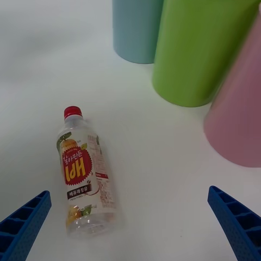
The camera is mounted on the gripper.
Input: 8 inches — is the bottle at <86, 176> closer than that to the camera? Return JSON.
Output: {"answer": false}
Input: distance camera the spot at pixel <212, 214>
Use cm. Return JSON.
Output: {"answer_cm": 33}
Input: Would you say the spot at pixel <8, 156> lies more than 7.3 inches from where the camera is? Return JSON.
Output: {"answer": true}
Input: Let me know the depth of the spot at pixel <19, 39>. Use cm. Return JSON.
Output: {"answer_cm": 56}
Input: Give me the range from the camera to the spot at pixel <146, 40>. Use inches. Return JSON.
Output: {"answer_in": 19}
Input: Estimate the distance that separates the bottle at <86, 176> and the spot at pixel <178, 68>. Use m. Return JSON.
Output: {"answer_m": 0.25}
